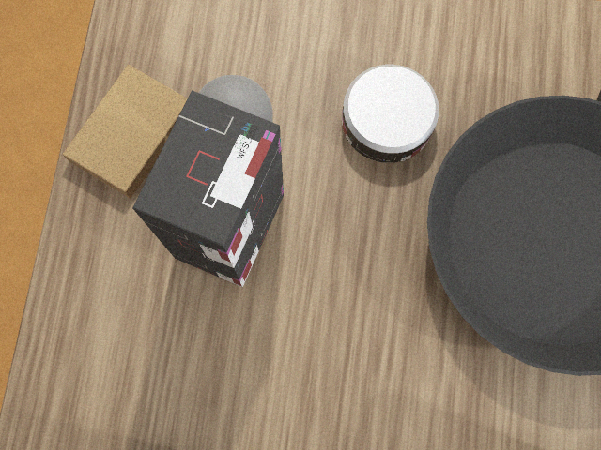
The can @ (389, 113) sits 620 mm from the camera.
The range from the camera to the box @ (126, 131) is 629 mm.
The depth of the point at (462, 144) is 608 mm.
Of the point at (461, 219) and the point at (148, 192), the one with the larger depth is the point at (461, 219).
